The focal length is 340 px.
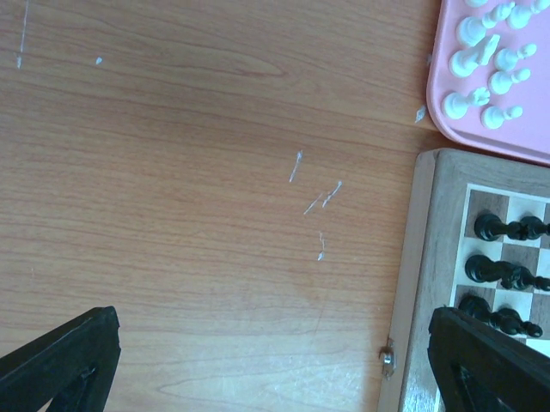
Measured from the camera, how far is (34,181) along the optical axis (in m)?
0.18

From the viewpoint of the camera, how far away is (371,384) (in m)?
0.23

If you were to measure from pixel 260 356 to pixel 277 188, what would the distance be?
0.351ft

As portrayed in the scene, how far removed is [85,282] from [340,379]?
172 mm

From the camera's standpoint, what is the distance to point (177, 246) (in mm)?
200

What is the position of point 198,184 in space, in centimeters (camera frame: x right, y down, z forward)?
(-4.4, -1.4, 20.2)

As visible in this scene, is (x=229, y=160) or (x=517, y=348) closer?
(x=517, y=348)

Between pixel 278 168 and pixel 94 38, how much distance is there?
12.9 centimetres

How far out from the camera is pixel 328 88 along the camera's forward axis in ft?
0.71

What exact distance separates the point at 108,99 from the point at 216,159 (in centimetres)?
7.0

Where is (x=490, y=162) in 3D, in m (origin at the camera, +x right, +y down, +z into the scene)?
(0.140, -0.029, 0.213)

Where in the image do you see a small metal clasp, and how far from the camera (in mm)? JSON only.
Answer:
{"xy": [388, 360], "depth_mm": 223}

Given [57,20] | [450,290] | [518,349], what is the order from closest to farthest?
1. [518,349]
2. [57,20]
3. [450,290]

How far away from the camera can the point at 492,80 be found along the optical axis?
0.23m

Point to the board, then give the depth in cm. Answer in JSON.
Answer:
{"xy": [414, 283], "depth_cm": 21.2}

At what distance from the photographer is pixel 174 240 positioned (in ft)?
0.66

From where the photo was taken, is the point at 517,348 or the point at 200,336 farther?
the point at 200,336

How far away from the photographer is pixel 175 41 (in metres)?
0.20

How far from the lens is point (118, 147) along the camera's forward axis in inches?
7.58
